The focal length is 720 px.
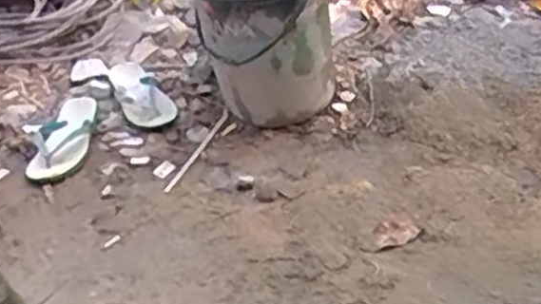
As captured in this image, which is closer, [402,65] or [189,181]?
[189,181]

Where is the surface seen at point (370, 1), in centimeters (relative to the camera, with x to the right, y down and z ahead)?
(27.5, -41.8, 198.4)

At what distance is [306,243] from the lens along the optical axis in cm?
134.8

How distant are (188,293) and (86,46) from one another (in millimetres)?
934

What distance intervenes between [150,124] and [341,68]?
0.482 metres

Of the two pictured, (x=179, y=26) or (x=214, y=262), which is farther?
(x=179, y=26)

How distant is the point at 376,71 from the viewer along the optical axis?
5.819ft

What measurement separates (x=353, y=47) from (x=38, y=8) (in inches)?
32.77

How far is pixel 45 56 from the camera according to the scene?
1.908 m

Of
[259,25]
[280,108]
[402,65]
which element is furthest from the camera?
[402,65]

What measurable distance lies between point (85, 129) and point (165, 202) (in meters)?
0.306

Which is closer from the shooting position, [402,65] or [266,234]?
[266,234]

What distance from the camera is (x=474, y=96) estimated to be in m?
1.665

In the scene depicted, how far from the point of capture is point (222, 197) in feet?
4.886

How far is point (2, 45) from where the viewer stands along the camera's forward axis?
1891 millimetres

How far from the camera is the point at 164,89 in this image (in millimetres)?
1775

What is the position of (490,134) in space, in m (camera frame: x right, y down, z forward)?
(0.485, -0.038, 1.560)

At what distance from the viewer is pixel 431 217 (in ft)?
4.448

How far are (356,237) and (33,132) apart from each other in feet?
2.511

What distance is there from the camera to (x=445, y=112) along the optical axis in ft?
5.335

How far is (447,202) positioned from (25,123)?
950mm

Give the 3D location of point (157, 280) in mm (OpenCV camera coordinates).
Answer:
(-193, 223, 1306)

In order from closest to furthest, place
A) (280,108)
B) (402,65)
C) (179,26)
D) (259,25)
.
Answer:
(259,25) → (280,108) → (402,65) → (179,26)
